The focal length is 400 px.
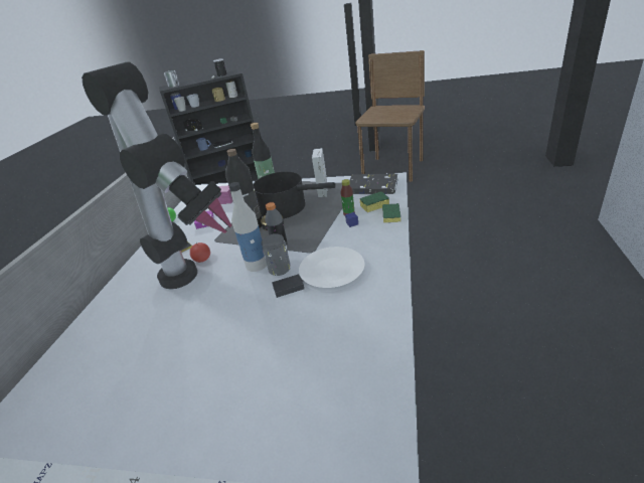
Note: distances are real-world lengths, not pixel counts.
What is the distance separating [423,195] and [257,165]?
1.516 m

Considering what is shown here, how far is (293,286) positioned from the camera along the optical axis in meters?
1.199

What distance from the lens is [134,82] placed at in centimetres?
94.4

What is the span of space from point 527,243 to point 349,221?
133.5 centimetres

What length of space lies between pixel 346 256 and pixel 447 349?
75.2 cm

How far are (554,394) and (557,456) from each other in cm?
24.0

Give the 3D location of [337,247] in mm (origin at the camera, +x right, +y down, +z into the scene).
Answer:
(52, 19, 1344)

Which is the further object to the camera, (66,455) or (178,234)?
(178,234)

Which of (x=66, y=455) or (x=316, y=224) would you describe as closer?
(x=66, y=455)

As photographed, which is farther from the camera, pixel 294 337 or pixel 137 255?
pixel 137 255

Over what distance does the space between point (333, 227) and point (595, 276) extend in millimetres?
1409

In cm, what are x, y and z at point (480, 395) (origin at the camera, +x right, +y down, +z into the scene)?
(60.5, 59.0, 153.0)

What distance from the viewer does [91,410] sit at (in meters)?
0.953

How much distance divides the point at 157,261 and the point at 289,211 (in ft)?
1.748

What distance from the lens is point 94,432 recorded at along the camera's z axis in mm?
902

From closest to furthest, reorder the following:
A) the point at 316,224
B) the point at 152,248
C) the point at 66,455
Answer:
1. the point at 66,455
2. the point at 152,248
3. the point at 316,224

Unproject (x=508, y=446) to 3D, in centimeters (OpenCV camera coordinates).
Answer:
(63.5, 69.7, 136.3)

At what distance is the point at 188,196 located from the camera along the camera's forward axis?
0.942 meters

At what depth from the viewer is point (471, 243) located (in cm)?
233.0

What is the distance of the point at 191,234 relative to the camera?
1581 millimetres

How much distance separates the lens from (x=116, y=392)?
985 millimetres

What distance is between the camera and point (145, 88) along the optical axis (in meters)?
0.969

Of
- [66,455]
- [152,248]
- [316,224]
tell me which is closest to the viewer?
[66,455]
